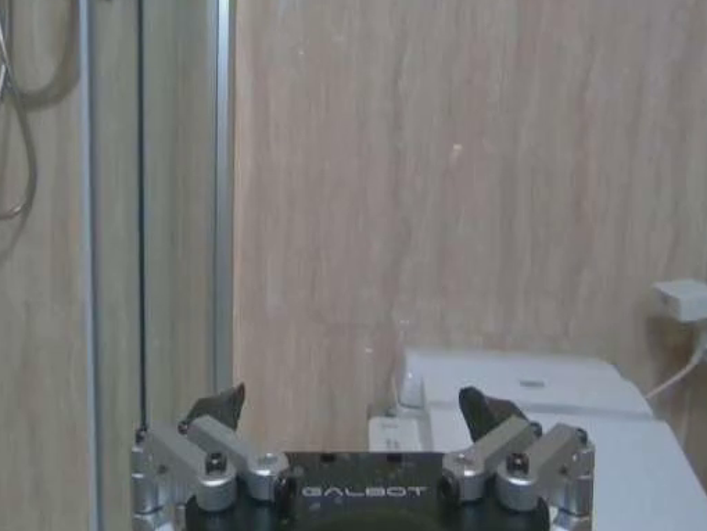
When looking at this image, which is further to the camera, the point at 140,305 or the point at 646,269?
the point at 646,269

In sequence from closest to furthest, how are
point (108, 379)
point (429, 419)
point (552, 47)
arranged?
point (108, 379) → point (429, 419) → point (552, 47)

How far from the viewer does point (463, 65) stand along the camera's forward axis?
3.220ft

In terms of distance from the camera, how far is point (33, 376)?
1015mm

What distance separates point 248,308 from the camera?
1030 mm

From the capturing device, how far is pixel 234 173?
1.003m

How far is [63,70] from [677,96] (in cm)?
135.9

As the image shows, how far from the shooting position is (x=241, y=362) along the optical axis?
103.8cm

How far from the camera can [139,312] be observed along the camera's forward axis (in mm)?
634

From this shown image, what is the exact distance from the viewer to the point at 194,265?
3.001ft

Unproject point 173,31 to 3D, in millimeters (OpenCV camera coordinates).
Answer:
(-302, -294, 731)

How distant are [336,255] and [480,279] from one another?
1.092 ft

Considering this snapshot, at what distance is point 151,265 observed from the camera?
0.693 metres

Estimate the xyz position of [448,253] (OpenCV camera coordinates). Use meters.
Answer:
(0.212, -0.022, 1.030)

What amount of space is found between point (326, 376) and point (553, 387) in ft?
1.572

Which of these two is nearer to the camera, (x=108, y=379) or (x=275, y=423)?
(x=108, y=379)

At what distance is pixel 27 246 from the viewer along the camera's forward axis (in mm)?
992

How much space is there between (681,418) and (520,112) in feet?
2.138

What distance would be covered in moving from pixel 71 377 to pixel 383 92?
875 mm

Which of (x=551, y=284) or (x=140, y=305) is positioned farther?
(x=551, y=284)

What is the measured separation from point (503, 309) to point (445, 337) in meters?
0.142

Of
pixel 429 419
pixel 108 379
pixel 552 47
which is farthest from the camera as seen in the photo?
pixel 552 47

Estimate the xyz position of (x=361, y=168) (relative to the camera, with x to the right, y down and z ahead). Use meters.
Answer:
(0.013, -0.163, 1.003)
